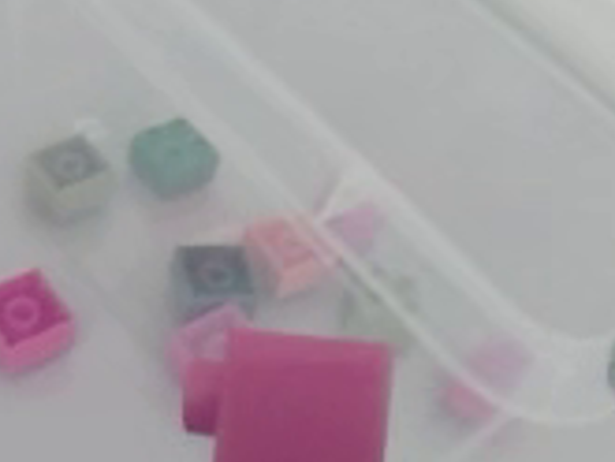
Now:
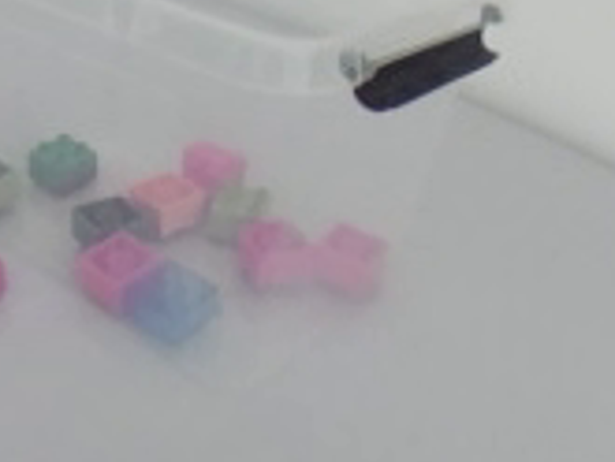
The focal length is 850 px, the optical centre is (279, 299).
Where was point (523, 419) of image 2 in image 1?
out of view
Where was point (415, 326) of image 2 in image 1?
out of view
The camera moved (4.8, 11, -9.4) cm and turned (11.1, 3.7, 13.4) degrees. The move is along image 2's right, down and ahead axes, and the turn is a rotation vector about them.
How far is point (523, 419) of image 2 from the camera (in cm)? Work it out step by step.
Same point in image 1: out of view, so can't triangulate
Depth ≈ 39.8 cm
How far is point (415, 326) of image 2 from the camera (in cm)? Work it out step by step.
Same point in image 1: out of view, so can't triangulate
Depth ≈ 44.6 cm
